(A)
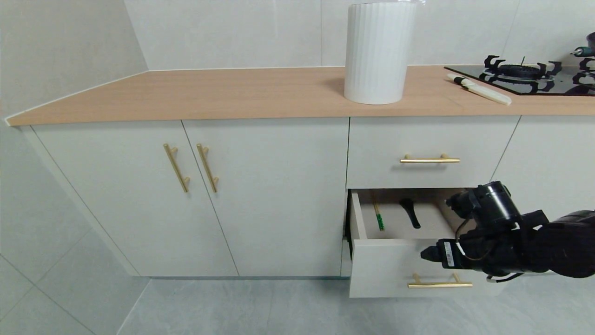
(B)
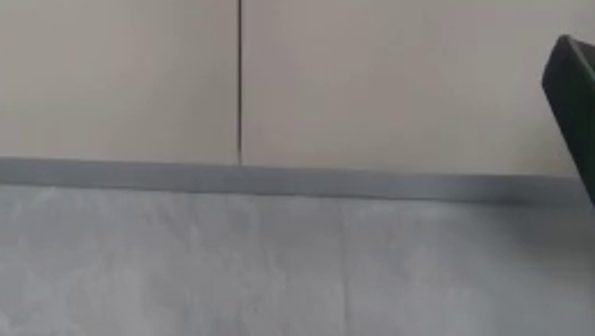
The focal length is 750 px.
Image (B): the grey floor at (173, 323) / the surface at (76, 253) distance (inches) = 5.8
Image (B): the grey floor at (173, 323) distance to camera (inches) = 32.8
